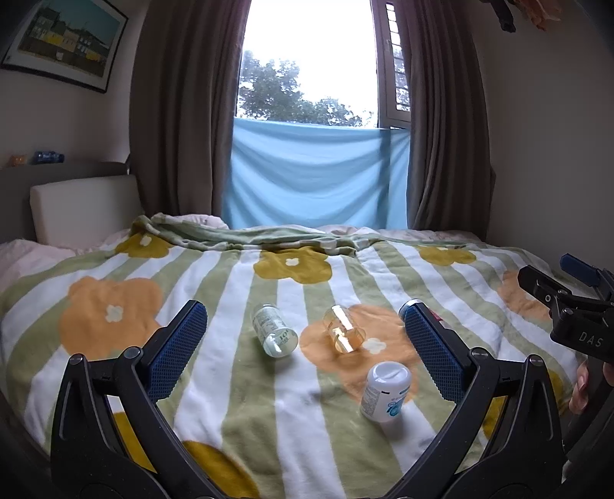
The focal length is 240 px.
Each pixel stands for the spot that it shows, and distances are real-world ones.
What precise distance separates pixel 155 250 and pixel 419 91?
1477mm

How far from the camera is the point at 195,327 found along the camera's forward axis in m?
0.094

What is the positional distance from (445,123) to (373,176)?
1.820ft

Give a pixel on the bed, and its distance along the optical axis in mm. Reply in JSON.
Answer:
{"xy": [230, 384], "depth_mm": 300}

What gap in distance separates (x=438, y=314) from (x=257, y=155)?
1138mm

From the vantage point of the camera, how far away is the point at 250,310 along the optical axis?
50.6 cm

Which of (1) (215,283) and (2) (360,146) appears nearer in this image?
(1) (215,283)

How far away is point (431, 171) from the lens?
113.2cm

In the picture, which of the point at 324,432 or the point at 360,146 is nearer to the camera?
the point at 324,432

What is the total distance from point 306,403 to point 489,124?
1.684 m

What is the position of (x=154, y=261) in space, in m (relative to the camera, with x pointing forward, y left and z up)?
(0.589, 0.454, -0.071)

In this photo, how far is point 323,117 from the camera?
4.118ft

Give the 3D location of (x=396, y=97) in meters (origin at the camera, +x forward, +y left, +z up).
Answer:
(1.217, -0.554, 0.876)

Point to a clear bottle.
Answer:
(274, 330)

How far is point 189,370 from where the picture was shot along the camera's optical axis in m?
0.305

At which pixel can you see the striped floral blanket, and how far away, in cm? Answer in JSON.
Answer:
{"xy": [215, 292], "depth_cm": 55.0}

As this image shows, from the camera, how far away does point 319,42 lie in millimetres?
1107

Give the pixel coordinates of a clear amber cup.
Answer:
(344, 334)

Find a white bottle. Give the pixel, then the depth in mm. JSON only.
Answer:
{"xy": [386, 392], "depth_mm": 235}

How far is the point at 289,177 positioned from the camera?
4.190 ft

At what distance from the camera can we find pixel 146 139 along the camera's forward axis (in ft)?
3.075

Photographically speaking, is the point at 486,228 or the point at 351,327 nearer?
the point at 351,327
